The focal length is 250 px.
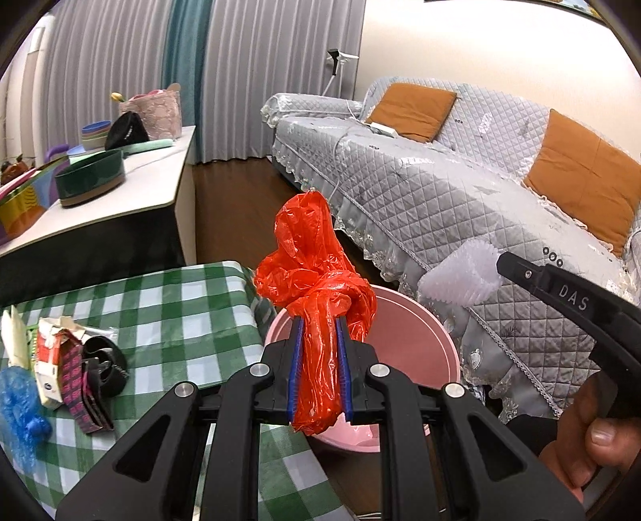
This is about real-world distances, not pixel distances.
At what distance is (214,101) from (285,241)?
6.781 ft

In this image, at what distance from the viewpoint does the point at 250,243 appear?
95.2 cm

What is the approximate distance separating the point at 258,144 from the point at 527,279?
2211 millimetres

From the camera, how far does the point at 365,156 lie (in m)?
0.705

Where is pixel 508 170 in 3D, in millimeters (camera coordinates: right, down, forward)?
(826, -397, 795)

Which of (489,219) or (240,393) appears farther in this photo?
(489,219)

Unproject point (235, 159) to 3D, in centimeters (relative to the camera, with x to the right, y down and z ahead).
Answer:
(-75.6, -90.4, 196.4)

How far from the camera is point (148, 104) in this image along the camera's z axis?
20.13 inches

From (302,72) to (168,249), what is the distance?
2.152 metres

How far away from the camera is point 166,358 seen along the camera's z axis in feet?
0.644

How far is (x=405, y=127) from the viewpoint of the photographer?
110.9 cm

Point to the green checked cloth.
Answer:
(168,304)

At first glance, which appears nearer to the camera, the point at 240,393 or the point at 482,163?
the point at 240,393

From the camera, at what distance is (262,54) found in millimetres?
1443

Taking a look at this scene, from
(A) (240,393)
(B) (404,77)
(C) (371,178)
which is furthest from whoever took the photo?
(B) (404,77)

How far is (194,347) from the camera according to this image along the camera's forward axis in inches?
8.45

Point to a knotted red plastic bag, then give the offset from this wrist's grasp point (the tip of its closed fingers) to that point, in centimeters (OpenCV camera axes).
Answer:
[316,280], offset (-0.2, -2.4, 1.3)

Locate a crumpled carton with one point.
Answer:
[52,360]

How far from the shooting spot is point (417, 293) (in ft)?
2.050

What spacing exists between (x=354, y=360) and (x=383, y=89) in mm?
1861
